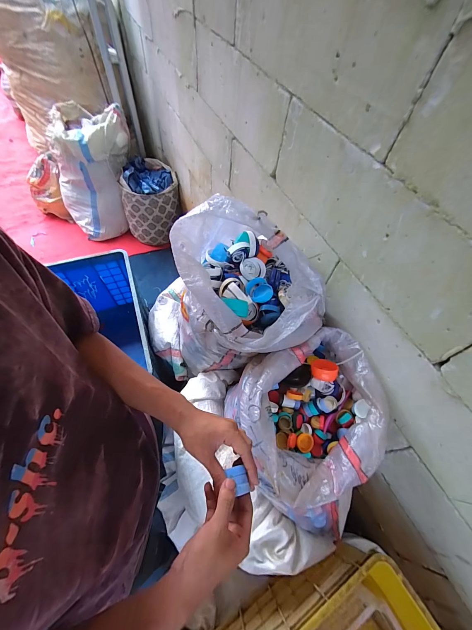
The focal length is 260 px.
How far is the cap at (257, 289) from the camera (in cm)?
69.8
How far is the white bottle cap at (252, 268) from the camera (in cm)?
71.5
